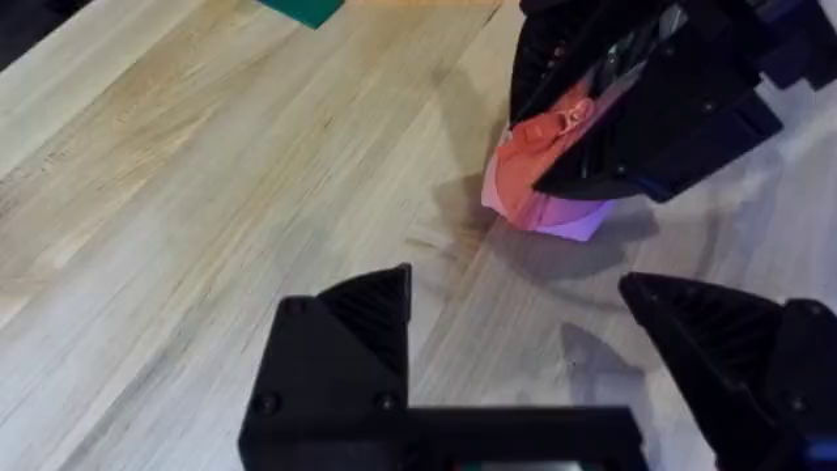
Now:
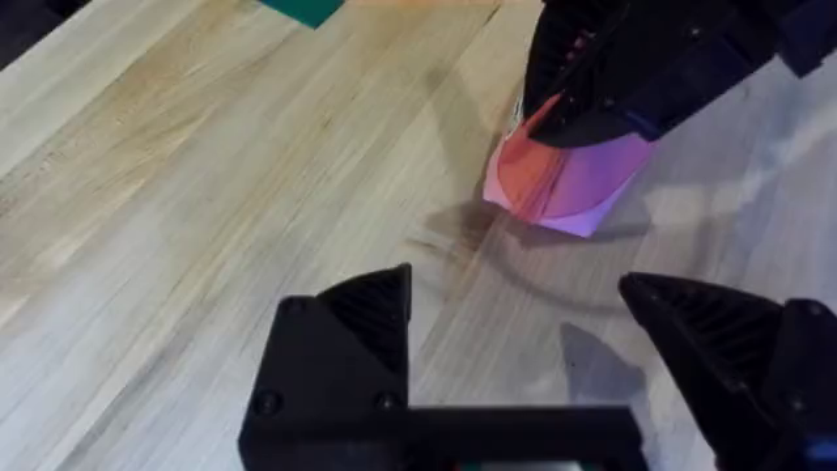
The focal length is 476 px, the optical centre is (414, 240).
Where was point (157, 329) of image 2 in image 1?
[158, 329]
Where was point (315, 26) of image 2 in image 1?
[316, 26]
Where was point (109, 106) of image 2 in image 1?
[109, 106]
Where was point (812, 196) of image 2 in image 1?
[813, 196]
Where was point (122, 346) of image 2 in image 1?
[123, 346]
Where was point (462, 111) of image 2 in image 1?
[462, 111]
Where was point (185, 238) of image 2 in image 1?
[186, 239]
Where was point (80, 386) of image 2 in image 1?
[81, 387]
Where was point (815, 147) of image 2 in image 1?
[816, 147]
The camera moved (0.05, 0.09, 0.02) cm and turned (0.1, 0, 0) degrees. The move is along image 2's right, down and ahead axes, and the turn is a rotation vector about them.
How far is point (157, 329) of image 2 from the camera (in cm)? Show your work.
Same point in image 1: (158, 329)
Lens distortion: small
Without the rotation = (158, 329) rotated by (-0.1, 0, 0) degrees = (158, 330)
Shift in x = 158 - 157 = 1 px, too small to triangulate
Estimated depth ~ 29.2 cm
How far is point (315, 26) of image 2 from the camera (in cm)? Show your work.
Same point in image 1: (316, 26)
Lens distortion: small
Without the rotation = (316, 26) rotated by (-0.1, 0, 0) degrees = (316, 27)
Shift in x = 316 - 315 = 1 px, too small to triangulate
Estimated depth ~ 40.5 cm
